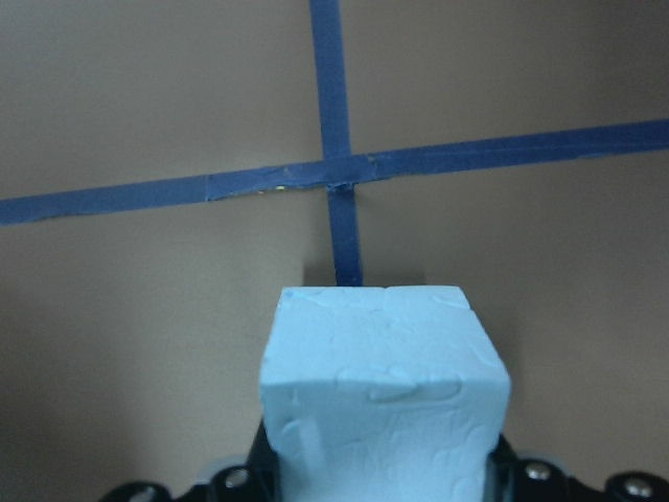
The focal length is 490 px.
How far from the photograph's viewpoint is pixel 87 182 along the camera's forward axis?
18.4 cm

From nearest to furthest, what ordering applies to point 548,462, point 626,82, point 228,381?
1. point 548,462
2. point 626,82
3. point 228,381

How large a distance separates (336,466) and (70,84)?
6.35 inches

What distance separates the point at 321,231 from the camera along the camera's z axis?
17.7cm

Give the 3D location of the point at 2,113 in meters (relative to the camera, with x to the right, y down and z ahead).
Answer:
(-0.126, -0.052, 0.183)

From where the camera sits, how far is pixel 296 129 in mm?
172

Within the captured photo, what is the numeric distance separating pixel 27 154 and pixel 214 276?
3.36 inches

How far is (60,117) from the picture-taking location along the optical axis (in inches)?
7.11

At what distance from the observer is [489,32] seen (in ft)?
0.526

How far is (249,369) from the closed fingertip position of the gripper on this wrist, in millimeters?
55

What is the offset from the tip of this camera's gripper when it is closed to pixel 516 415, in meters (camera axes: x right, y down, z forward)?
(0.055, 0.003, 0.020)

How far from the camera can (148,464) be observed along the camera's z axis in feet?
0.657

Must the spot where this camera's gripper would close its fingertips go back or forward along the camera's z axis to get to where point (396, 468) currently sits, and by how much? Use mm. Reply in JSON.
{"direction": "back", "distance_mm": 30}

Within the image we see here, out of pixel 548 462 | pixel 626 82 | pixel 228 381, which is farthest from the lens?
pixel 228 381

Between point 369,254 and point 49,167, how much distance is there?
0.412ft

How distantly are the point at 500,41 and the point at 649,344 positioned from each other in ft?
0.385

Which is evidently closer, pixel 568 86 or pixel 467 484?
pixel 467 484

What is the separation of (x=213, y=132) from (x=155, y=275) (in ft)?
0.194

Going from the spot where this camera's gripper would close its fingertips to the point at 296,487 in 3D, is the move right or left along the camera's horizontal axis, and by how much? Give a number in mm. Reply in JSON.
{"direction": "left", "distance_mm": 23}

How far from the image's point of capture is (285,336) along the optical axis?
14.1 centimetres

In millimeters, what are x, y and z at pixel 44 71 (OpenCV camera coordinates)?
(-108, -66, 178)

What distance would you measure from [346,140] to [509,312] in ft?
0.277

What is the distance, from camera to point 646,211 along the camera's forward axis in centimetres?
16.4

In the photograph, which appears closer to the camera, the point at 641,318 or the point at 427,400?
the point at 427,400

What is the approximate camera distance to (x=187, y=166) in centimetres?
17.8

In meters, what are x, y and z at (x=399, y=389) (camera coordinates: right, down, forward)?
(0.016, 0.034, 0.121)

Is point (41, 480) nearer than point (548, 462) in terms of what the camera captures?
No
